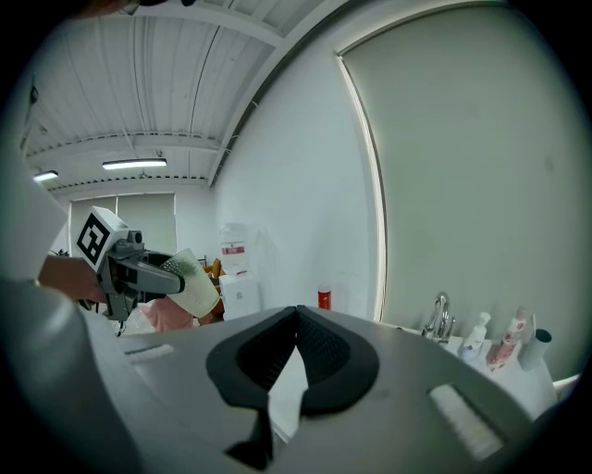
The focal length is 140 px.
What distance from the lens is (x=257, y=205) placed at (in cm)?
127.0

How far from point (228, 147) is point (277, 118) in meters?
1.629

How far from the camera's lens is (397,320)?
1.770 ft

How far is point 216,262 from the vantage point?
2783 mm

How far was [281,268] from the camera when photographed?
1015 mm

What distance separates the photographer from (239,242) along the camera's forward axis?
1.163 m

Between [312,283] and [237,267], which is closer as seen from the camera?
[312,283]

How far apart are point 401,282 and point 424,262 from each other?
138 millimetres

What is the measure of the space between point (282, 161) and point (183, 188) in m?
3.914

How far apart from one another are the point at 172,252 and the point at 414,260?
15.126 ft

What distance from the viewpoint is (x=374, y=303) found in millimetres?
545

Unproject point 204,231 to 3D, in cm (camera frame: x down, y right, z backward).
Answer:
(-13.7, -253.2, -347.6)

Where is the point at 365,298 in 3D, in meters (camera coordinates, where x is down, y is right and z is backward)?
(0.261, 0.293, -0.528)

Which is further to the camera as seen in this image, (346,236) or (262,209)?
(262,209)

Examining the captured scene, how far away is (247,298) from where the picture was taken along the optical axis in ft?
3.828

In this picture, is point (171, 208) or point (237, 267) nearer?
point (237, 267)

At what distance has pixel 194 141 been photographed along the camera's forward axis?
169.6cm

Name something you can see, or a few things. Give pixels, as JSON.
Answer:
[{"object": "bowl", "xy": [192, 282]}]
